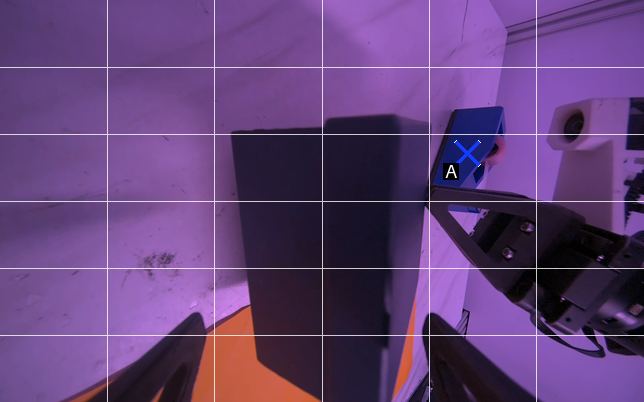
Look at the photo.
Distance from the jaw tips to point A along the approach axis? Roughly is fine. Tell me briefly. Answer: Along the tool axis, point A sits beyond the tool tip by 26 cm.
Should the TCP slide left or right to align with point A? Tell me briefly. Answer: The lateral correction needed for point A is to the right.
